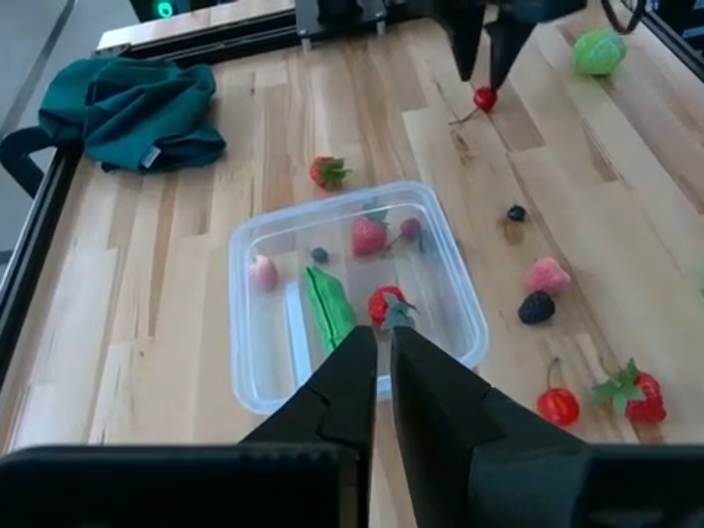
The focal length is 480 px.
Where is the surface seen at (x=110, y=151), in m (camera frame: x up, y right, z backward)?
(0.136, -0.292, -0.569)

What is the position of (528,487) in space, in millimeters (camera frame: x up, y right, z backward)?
(-22, 17, -46)

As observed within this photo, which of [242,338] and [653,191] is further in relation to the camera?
[653,191]

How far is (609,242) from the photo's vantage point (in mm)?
415

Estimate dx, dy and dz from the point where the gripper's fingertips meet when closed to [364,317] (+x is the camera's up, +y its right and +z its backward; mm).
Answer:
(-26, 2, -297)

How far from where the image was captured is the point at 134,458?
0.113 feet

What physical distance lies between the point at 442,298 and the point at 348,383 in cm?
34.1

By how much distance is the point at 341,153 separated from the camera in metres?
0.55

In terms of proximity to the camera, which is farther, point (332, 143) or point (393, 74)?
point (393, 74)

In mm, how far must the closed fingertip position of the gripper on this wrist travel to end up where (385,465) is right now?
244

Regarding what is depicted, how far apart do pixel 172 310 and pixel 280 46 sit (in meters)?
0.46

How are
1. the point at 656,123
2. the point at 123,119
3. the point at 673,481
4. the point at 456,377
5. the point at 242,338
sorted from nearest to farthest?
1. the point at 673,481
2. the point at 456,377
3. the point at 242,338
4. the point at 656,123
5. the point at 123,119

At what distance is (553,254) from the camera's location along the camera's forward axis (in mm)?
417

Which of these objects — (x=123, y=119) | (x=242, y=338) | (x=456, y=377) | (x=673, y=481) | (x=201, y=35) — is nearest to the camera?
(x=673, y=481)

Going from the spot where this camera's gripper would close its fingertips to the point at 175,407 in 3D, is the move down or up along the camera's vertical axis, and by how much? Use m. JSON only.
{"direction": "down", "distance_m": 0.096}

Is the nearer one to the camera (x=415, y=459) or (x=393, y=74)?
(x=415, y=459)

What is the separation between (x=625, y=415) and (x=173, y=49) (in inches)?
30.50

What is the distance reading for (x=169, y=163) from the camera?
22.33 inches

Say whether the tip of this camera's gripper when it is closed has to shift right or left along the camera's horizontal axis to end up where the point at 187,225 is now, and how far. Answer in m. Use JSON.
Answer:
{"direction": "left", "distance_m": 0.189}

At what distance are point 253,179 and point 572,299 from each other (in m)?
0.36

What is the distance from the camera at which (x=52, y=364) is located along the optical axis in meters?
0.43

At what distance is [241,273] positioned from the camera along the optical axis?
433 mm

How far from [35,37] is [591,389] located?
403.3cm

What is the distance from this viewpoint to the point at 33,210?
557 mm

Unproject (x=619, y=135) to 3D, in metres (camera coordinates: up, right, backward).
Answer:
(0.133, 0.277, -0.492)

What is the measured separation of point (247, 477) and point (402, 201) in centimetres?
44.3

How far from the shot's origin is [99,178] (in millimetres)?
593
